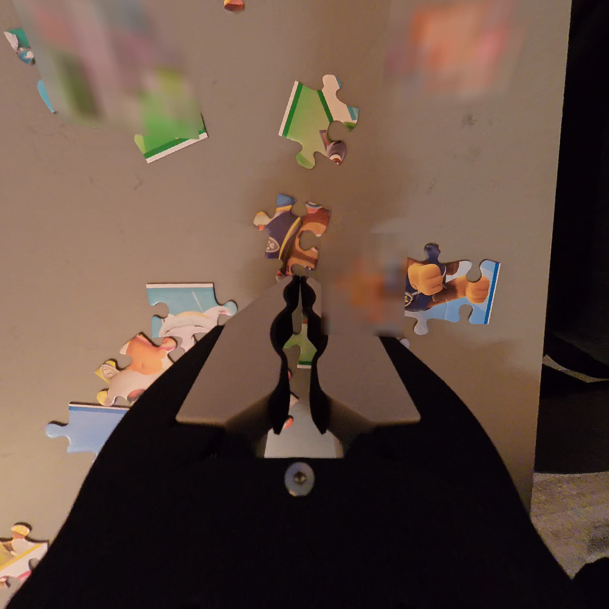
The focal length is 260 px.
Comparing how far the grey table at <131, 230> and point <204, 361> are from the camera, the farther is the grey table at <131, 230>.
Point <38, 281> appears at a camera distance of one hundred forty-five millimetres.
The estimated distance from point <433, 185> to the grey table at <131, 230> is one hundred eighty-four millimetres.
